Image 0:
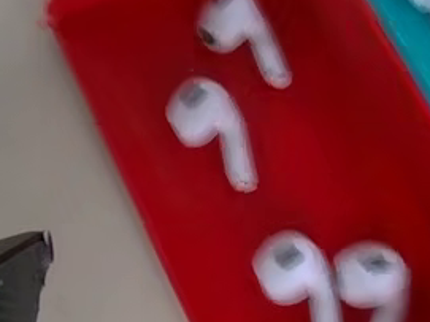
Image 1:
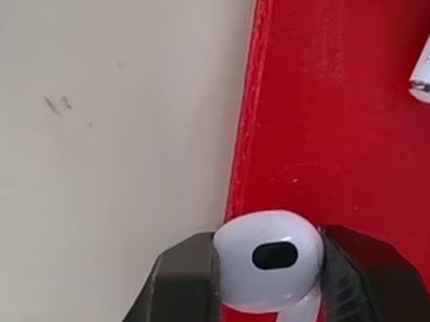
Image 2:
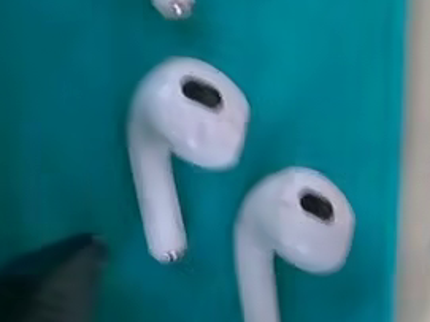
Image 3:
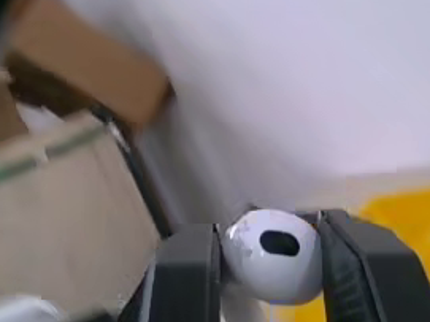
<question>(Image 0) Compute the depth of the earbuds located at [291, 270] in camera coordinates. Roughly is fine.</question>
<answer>Roughly 17cm.</answer>
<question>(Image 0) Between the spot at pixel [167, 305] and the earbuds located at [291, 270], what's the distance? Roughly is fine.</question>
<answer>Estimated: 4cm.</answer>
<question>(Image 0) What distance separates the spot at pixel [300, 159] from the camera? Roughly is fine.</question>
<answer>19cm.</answer>
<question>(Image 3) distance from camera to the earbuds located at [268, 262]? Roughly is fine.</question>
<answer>Estimated at 10cm.</answer>
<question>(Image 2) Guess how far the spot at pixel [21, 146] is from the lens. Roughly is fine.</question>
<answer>Roughly 11cm.</answer>
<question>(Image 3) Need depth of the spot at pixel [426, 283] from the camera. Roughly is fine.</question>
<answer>Estimated at 7cm.</answer>
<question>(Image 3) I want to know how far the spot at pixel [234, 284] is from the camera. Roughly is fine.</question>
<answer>About 10cm from the camera.</answer>
